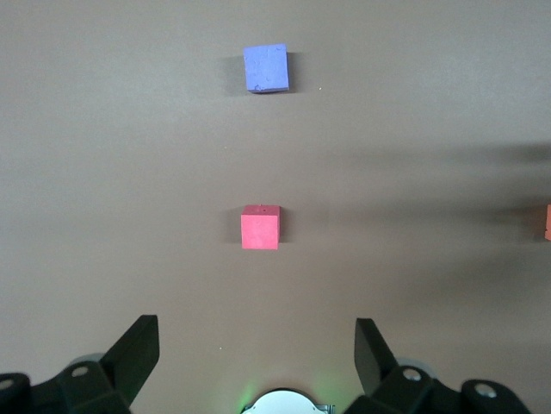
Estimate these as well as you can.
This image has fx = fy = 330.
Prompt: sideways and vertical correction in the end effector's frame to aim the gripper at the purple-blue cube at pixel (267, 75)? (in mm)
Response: Move the gripper 6 millimeters to the left and 228 millimeters up.

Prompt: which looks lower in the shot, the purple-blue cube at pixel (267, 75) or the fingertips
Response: The fingertips are lower in the shot.

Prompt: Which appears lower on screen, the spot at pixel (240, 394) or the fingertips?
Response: In the image, the spot at pixel (240, 394) appears lower than the fingertips.

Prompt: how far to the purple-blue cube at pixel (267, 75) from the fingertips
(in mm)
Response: It's 406 millimeters.

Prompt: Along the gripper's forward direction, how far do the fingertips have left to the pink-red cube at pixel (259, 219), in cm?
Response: It's 38 centimeters.

